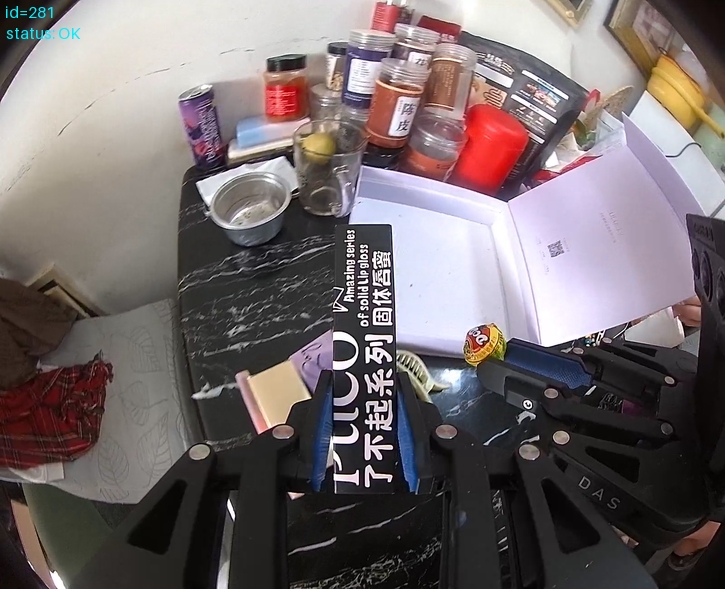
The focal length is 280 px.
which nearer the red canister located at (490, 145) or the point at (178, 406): The red canister located at (490, 145)
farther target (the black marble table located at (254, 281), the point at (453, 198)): The point at (453, 198)
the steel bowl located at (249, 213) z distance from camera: 34.3 cm
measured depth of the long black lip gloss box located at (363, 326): 10.8 cm
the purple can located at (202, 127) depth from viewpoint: 30.3 cm
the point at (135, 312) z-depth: 53.0 cm
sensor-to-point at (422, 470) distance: 6.7 cm
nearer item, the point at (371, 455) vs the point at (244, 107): The point at (371, 455)
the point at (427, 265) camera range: 34.5 cm
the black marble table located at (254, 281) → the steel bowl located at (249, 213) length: 10.8 cm
